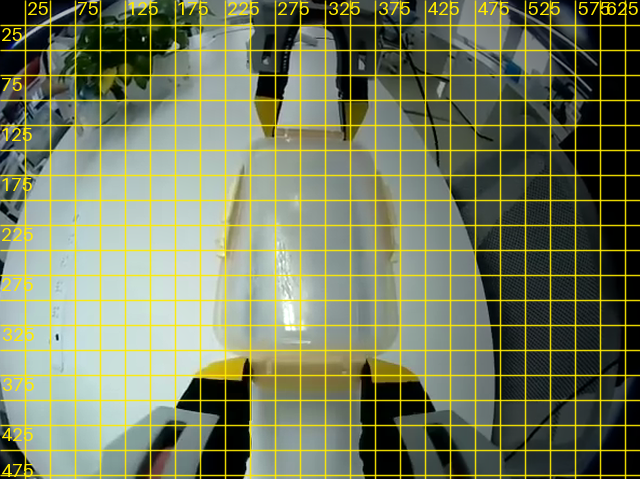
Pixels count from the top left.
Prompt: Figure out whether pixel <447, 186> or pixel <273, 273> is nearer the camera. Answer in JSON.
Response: {"result": "pixel <273, 273>"}

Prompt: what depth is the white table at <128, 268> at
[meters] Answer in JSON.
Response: {"result_m": 0.201}

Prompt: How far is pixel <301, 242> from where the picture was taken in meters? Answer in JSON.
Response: {"result_m": 0.200}

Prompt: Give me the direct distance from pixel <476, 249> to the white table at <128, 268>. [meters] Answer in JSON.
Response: {"result_m": 0.451}

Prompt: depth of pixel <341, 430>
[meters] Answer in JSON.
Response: {"result_m": 0.148}

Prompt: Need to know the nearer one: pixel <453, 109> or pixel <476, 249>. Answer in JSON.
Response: {"result": "pixel <476, 249>"}

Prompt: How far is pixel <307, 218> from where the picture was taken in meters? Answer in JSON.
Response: {"result_m": 0.209}

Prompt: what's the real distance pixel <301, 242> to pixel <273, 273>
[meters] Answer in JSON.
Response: {"result_m": 0.037}

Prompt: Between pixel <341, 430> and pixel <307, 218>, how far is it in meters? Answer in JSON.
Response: {"result_m": 0.197}

